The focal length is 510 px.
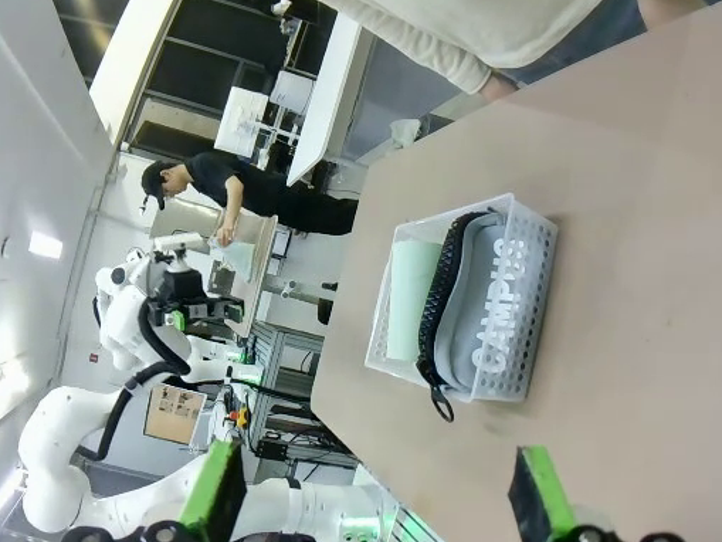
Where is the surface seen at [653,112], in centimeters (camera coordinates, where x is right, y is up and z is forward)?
(28.3, 15.6, 42.5)

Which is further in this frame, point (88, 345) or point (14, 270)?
point (88, 345)

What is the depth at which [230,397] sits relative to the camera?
249.5cm

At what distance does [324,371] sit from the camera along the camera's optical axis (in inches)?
44.56

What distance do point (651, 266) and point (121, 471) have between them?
4.873m

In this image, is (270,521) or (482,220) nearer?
(482,220)

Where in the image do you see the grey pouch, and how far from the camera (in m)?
(498, 318), 0.499 m

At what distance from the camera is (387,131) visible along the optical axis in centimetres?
235.0

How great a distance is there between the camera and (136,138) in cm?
496.2

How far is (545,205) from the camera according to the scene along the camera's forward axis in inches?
22.08

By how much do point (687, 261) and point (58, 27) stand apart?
11.714 feet

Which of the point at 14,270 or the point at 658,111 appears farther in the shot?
the point at 14,270

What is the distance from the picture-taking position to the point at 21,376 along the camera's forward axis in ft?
11.762

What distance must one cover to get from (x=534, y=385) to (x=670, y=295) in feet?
0.589

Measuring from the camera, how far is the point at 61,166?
3.587 meters

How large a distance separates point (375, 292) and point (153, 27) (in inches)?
190.29

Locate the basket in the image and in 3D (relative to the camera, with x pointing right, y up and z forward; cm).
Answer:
[539,249], at (18.7, 2.4, 51.4)

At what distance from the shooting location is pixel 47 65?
2719 mm

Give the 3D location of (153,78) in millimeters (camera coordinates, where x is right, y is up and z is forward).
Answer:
(-2179, 2066, 4888)
